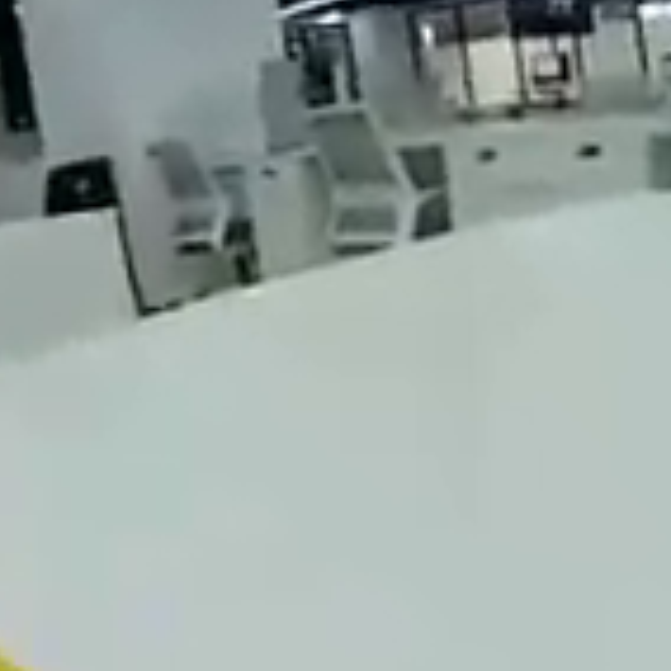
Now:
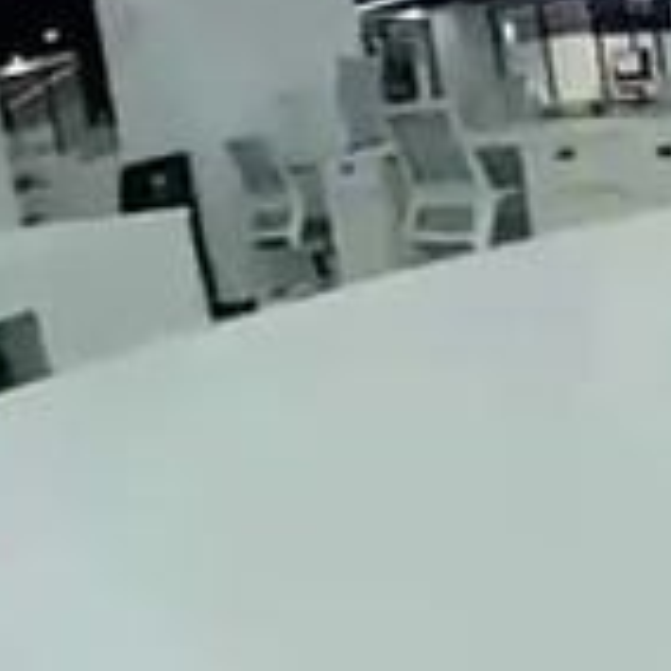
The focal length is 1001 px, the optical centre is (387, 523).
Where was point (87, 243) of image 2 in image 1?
[14, 245]
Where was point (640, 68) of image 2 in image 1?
[559, 71]
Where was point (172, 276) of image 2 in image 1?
[98, 277]
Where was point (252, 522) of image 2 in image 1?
[237, 476]
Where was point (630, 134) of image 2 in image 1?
[551, 135]
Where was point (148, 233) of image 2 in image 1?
[76, 235]
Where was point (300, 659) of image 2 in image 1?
[306, 585]
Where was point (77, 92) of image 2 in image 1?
out of view
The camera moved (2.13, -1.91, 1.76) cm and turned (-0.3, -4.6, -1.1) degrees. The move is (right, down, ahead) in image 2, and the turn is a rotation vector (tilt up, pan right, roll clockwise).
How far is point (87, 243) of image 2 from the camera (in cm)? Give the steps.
Match in image 1: (14, 245)
Lens distortion: too large to triangulate
Estimated depth ≈ 199.1 cm
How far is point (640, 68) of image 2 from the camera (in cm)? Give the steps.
Match in image 1: (559, 71)
Lens distortion: too large to triangulate
Estimated depth ≈ 504.3 cm
